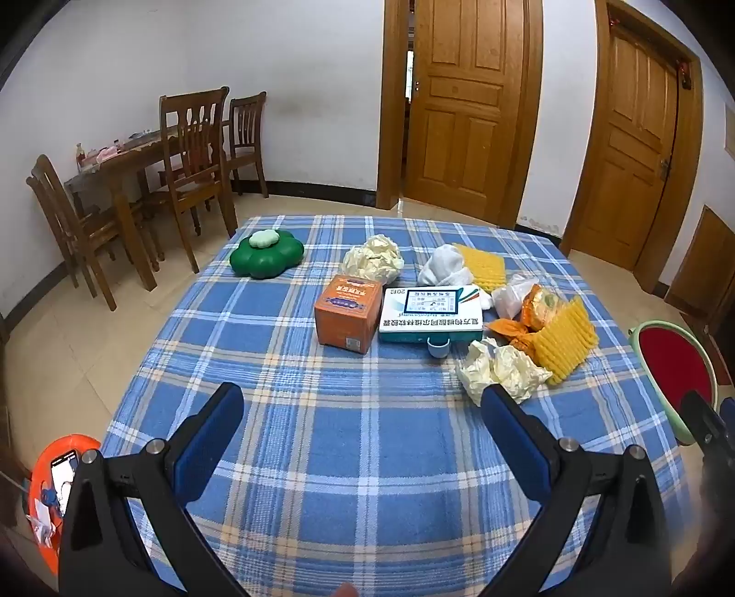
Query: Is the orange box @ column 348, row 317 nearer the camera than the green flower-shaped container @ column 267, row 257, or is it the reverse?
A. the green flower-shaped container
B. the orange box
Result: B. the orange box
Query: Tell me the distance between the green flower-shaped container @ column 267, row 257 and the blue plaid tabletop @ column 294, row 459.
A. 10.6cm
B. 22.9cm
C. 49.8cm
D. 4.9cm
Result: B. 22.9cm
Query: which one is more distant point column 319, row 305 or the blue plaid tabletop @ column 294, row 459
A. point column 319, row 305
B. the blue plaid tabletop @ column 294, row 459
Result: A. point column 319, row 305
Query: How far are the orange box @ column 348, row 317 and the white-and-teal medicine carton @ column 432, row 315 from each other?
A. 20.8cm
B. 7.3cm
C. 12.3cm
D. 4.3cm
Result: B. 7.3cm
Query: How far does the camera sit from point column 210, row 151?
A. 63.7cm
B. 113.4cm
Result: B. 113.4cm
